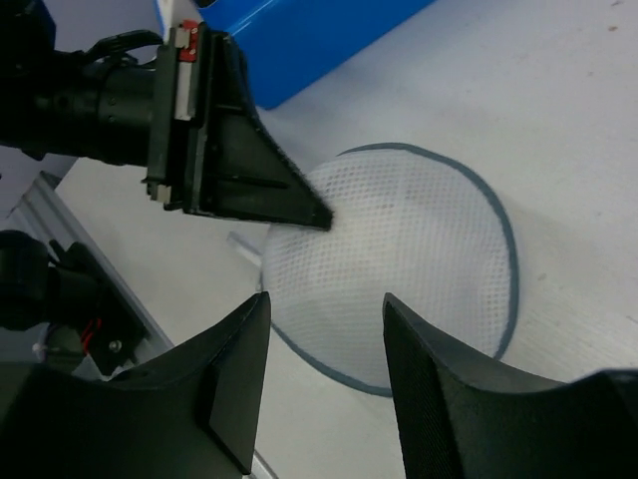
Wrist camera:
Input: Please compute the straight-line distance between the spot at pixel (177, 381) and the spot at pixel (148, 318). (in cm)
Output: 42.6
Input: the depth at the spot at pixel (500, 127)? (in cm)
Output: 35.3
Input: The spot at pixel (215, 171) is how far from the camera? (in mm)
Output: 221
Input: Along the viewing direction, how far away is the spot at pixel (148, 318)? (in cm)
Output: 45.3
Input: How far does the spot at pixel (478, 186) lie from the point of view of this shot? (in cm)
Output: 24.1
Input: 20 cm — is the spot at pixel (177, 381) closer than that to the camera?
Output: yes
